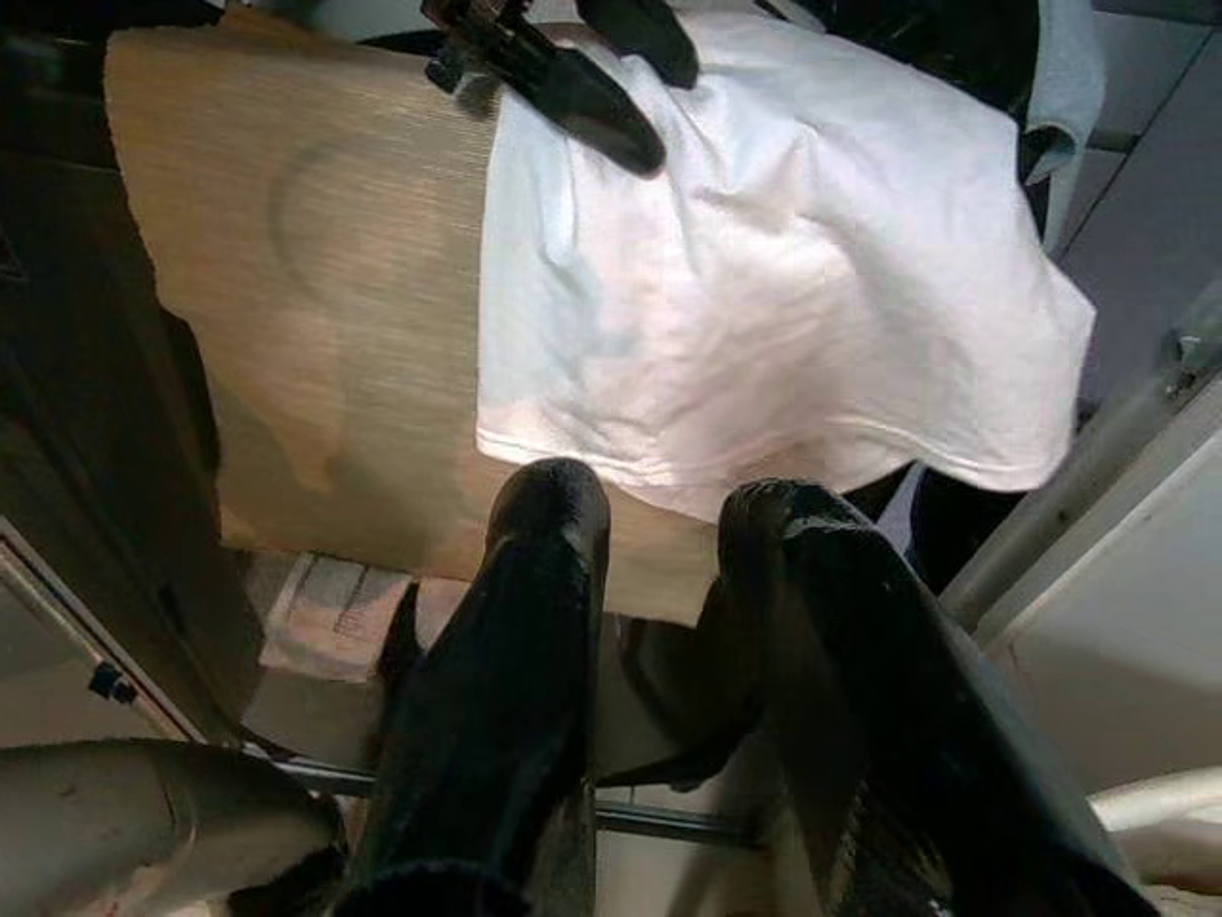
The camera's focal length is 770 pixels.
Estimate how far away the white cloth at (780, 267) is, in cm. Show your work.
Real span: about 22.4 cm
Edge pixels: (481, 260), (1062, 275)
Apparent span = sqrt((1062 - 481)^2 + (275 - 260)^2) = 581 px
Distance from the camera = focal length * real span / apparent span = 770 * 22.4 / 581 = 29.7 cm
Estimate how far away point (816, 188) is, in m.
0.279
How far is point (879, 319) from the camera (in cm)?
30.6
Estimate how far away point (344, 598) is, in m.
0.465
